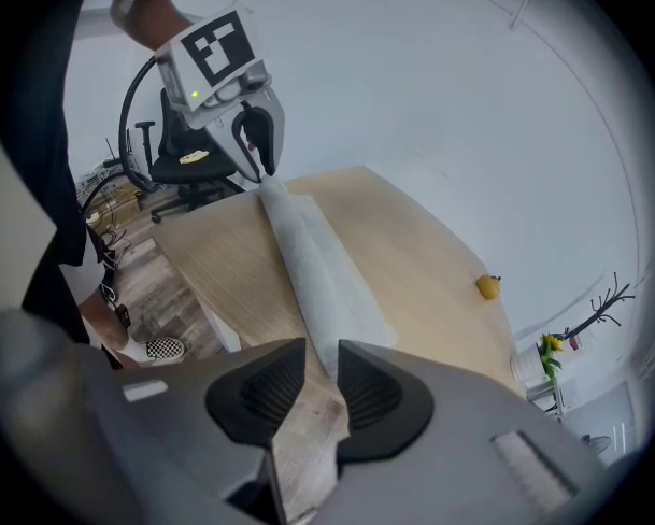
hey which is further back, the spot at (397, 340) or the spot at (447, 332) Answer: The spot at (447, 332)
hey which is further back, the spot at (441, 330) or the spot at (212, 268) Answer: The spot at (441, 330)
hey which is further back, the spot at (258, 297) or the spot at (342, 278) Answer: The spot at (342, 278)
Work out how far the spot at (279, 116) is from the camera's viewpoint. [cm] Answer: 16.0 centimeters
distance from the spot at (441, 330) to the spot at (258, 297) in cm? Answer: 29.8 centimeters
